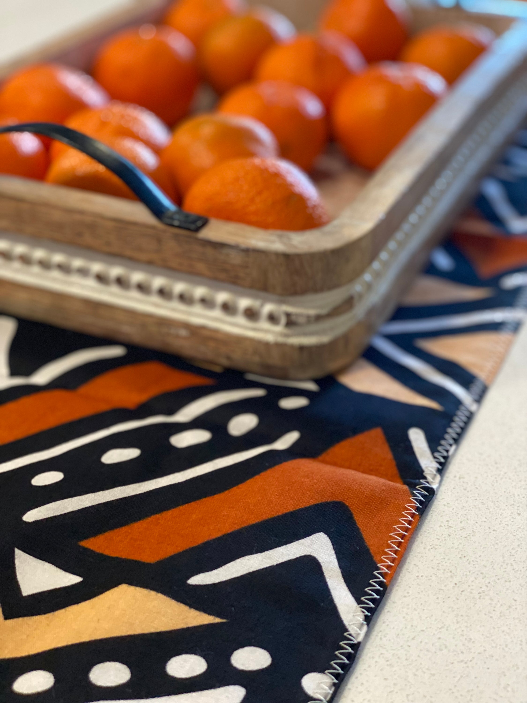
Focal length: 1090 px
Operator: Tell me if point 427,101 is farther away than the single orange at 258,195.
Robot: yes
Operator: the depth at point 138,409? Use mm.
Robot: 522 mm, roughly.
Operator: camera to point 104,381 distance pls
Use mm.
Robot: Its depth is about 543 mm.
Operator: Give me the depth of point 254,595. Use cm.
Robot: 42.5 cm or so.
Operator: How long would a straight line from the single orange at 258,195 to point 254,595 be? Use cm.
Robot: The distance is about 19.1 cm.
